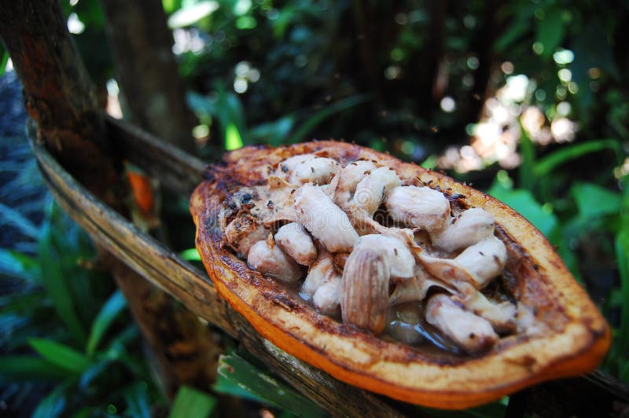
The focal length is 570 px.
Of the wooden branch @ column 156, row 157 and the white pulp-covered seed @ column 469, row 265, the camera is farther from the wooden branch.
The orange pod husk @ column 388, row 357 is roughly 3.0 inches across.
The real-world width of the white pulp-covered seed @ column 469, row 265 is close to 0.7 inches.
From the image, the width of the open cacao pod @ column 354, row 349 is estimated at 3.2 inches.
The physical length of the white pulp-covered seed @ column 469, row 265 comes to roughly 1.1 inches.
